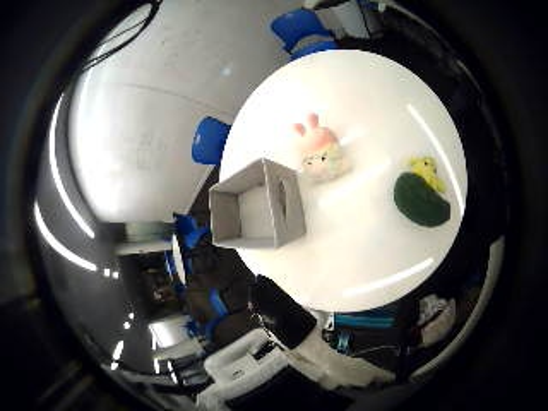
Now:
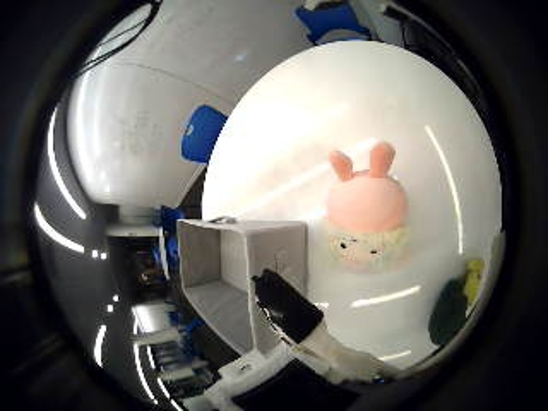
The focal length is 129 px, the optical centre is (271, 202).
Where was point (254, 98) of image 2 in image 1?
[251, 107]
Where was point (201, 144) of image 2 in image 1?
[208, 149]
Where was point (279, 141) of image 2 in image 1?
[272, 130]
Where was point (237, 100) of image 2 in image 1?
[231, 110]
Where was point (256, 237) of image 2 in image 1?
[266, 159]
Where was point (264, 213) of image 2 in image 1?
hidden
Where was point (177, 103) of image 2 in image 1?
[178, 118]
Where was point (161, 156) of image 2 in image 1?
[167, 169]
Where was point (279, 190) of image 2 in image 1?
[276, 158]
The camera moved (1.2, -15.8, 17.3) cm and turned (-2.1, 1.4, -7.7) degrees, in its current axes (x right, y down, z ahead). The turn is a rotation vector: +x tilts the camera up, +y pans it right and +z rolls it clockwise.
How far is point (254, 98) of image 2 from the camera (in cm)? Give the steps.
Match in image 1: (251, 107)
Lens distortion: too large to triangulate
Depth by eye ≈ 40.1 cm
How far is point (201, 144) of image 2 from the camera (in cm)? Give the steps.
Match in image 1: (208, 149)
Lens distortion: too large to triangulate
Depth by eye ≈ 79.8 cm
